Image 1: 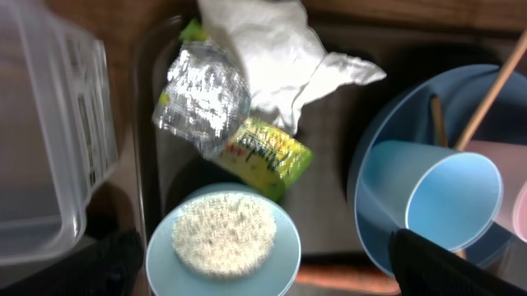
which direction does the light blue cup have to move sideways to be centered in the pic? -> right
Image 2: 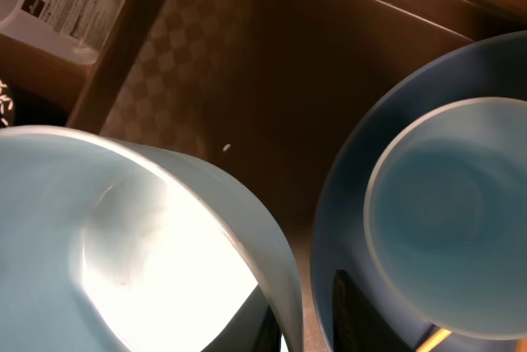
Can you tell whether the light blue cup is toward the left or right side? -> right
